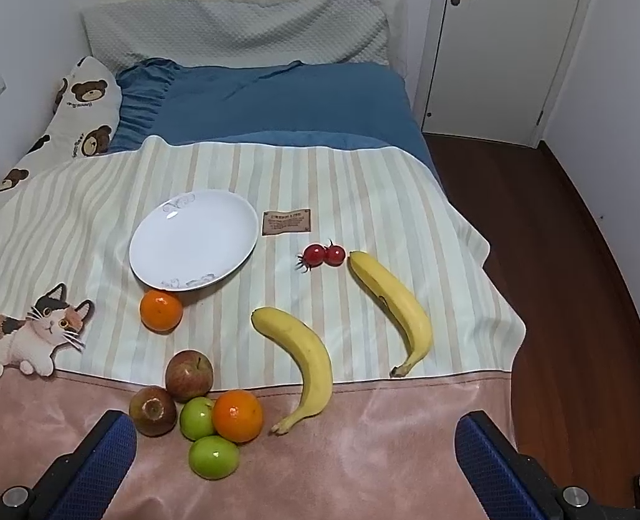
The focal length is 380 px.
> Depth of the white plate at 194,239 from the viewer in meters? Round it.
0.58 m
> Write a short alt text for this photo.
Assorted fruit and an empty plate laid out on a bed, seen from above a robot gripper.
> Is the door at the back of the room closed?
Yes, it's closed.
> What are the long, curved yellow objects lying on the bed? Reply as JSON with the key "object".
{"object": "bananas"}
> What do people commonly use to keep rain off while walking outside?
An umbrella
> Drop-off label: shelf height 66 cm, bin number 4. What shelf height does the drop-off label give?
The label gives a shelf height of 66 cm.
